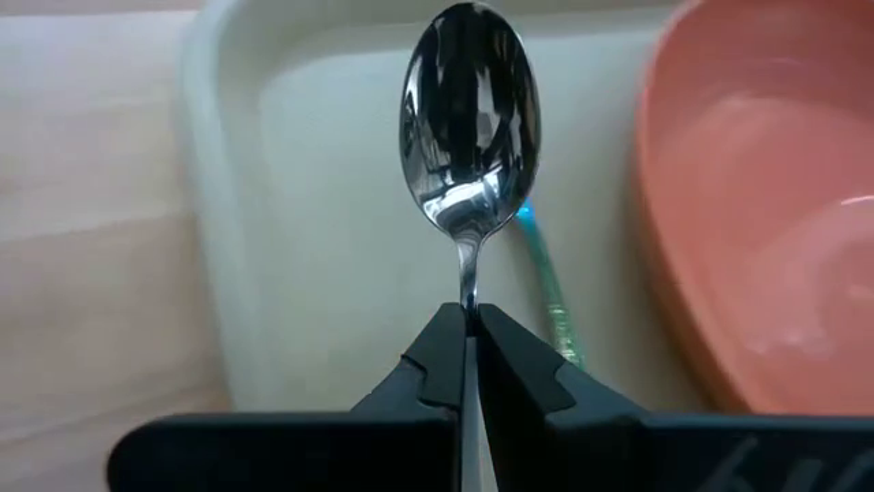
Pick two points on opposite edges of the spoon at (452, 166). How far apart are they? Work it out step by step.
True size ≈ 3.2 cm
Edges: (403, 166), (537, 166)
Size in pixels = 537 - 403 = 134 px
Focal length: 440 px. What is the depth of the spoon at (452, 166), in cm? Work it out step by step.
Distance from the camera = focal length × true size / size in pixels = 440 × 3.2 / 134 = 10.5 cm
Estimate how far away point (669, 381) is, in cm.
14.9
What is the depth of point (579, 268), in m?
0.16
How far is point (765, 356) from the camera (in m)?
0.16
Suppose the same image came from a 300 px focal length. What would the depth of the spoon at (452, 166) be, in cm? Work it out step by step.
Distance from the camera = focal length × true size / size in pixels = 300 × 3.2 / 134 = 7.2 cm
